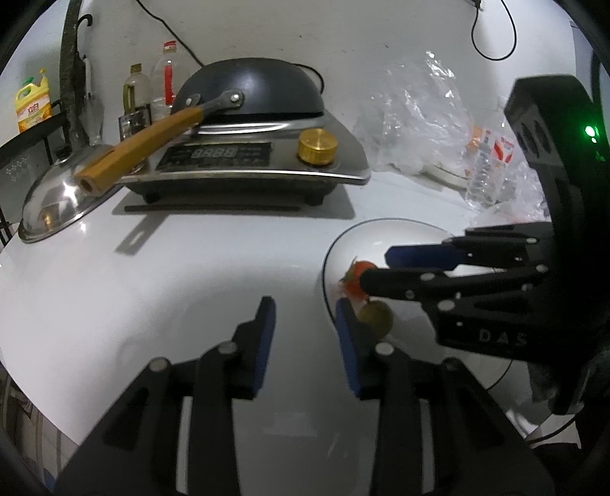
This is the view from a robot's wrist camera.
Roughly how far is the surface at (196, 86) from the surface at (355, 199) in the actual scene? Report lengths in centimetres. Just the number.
30.7
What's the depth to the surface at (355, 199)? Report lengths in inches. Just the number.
12.3
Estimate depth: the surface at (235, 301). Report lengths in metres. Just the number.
0.173
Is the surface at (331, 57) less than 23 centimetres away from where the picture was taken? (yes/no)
No
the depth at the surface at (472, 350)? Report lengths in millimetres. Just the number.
60
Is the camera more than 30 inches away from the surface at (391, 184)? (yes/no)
No
